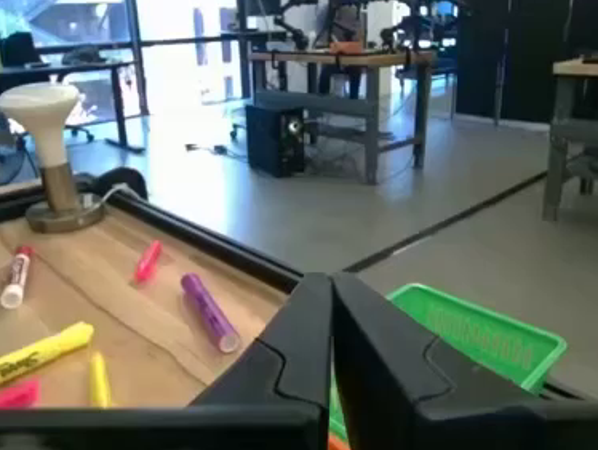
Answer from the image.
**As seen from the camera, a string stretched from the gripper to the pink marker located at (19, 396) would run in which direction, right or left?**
Left

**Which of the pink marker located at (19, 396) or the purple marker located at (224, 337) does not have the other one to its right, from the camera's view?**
The purple marker

